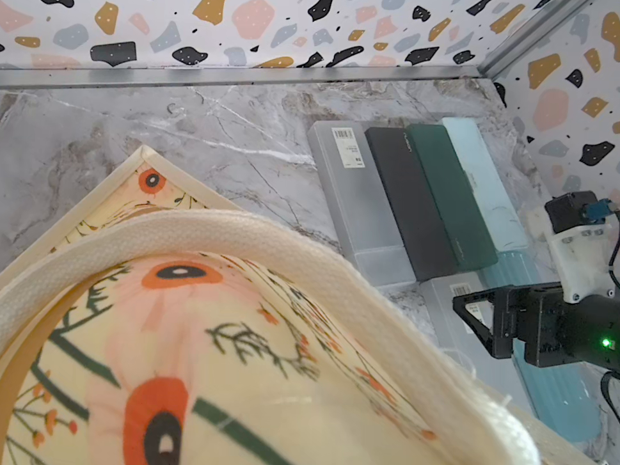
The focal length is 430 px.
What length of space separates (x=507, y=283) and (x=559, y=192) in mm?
281

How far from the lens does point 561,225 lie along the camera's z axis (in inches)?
18.61

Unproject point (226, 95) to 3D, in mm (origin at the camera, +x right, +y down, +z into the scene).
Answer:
(-109, -163, 541)

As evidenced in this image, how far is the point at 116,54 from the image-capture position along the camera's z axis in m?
0.48

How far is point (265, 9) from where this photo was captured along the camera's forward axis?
531 millimetres

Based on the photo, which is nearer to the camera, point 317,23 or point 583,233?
point 583,233

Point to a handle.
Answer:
[128, 236]

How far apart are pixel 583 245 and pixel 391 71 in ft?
1.28

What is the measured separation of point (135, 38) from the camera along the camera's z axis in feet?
1.55

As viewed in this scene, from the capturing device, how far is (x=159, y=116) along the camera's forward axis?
0.48m

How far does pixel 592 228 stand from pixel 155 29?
18.80 inches

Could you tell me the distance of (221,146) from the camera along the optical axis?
511 mm

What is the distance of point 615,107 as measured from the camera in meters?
0.78

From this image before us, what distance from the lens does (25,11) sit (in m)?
0.38

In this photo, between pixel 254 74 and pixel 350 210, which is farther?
pixel 254 74

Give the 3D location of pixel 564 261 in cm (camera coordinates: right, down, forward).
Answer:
(21.8, 2.5, 46.9)

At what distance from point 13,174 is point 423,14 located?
590 millimetres

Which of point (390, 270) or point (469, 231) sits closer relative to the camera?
point (390, 270)
